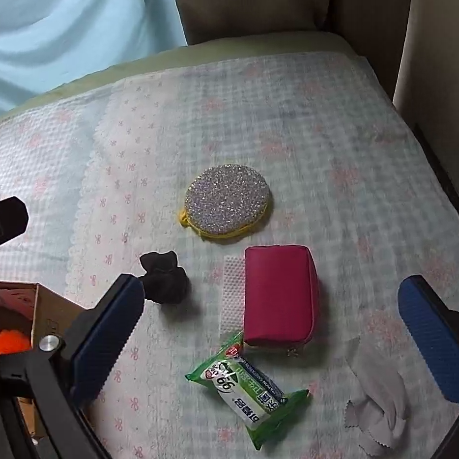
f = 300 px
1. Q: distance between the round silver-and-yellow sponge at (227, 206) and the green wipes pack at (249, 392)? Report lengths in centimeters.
The distance separating the round silver-and-yellow sponge at (227, 206) and the green wipes pack at (249, 392) is roughly 21.6cm.
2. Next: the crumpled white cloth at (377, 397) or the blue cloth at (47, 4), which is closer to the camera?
Out of the crumpled white cloth at (377, 397) and the blue cloth at (47, 4), closest to the camera is the crumpled white cloth.
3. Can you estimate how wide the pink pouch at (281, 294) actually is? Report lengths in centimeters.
The real-world width of the pink pouch at (281, 294) is close to 7.1cm.
